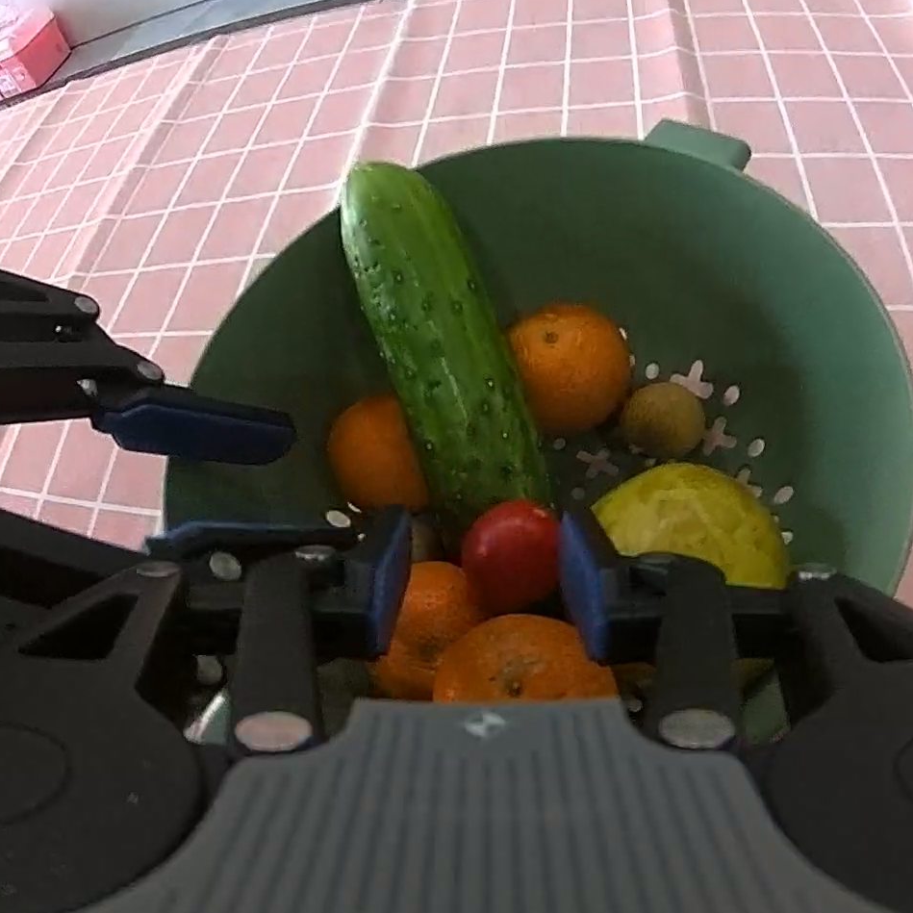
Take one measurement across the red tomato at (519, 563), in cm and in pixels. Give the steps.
Real size: about 2.6 cm
Endpoints: (491, 509), (538, 599)
Size in pixels = sqrt((538 - 491)^2 + (599 - 509)^2) = 102 px
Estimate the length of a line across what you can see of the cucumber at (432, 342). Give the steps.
Real size: about 3.4 cm
Endpoints: (384, 360), (496, 320)
Size in pixels = sqrt((496 - 384)^2 + (360 - 320)^2) = 119 px
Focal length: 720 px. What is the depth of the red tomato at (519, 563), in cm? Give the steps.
Distance from the camera = focal length * real size / size in pixels = 720 * 2.6 / 102 = 18.4 cm
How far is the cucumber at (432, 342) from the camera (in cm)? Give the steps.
Distance from the camera = focal length * real size / size in pixels = 720 * 3.4 / 119 = 20.6 cm
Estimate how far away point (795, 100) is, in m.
0.337
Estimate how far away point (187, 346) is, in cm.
32.3
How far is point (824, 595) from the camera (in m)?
0.081
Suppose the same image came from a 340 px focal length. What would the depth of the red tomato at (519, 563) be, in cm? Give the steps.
Distance from the camera = focal length * real size / size in pixels = 340 * 2.6 / 102 = 8.7 cm
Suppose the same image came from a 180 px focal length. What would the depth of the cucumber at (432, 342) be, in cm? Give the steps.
Distance from the camera = focal length * real size / size in pixels = 180 * 3.4 / 119 = 5.1 cm
